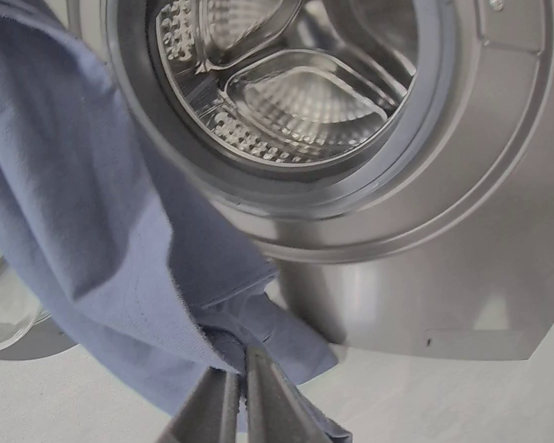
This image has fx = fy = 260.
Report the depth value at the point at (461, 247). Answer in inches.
~8 in.
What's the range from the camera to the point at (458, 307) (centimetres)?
~26 cm.
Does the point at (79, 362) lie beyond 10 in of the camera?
Yes.
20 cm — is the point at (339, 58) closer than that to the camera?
No.
